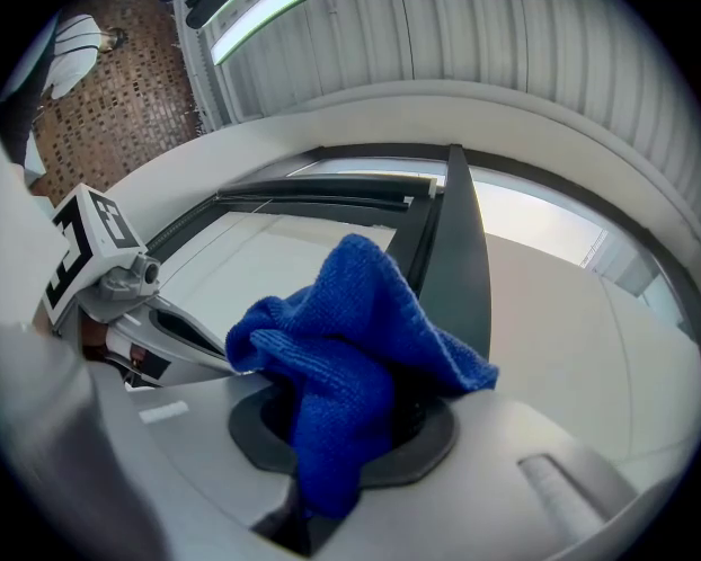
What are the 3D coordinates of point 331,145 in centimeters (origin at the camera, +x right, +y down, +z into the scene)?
(-13.5, -99.1, 105.6)

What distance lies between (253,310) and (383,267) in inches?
2.66

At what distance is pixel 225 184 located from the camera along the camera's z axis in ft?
2.174

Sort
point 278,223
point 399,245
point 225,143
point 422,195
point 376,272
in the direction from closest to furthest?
point 376,272
point 399,245
point 422,195
point 278,223
point 225,143

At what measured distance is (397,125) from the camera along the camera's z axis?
31.03 inches

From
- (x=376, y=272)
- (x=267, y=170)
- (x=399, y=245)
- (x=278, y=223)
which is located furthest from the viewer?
(x=267, y=170)

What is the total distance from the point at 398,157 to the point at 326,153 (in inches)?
21.56

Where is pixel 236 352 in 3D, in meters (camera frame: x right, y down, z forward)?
(-0.063, 0.040, 0.080)

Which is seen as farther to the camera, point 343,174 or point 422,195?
point 343,174

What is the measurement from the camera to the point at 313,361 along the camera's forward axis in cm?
6.5

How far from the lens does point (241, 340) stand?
0.078m

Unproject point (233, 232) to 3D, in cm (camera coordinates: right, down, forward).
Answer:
(-38.0, -15.6, 48.1)

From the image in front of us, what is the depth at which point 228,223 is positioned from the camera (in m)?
0.549

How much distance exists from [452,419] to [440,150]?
3.901ft

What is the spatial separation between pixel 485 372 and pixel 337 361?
7.1 centimetres

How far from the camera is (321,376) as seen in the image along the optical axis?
0.064m

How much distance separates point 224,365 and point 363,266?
0.422 ft

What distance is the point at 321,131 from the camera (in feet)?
3.253

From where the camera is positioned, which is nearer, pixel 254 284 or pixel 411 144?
pixel 254 284

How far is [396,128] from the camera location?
2.644 feet

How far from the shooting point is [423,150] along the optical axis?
0.820m

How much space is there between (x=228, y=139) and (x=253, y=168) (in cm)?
20.6

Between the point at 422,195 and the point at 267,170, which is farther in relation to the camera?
the point at 267,170
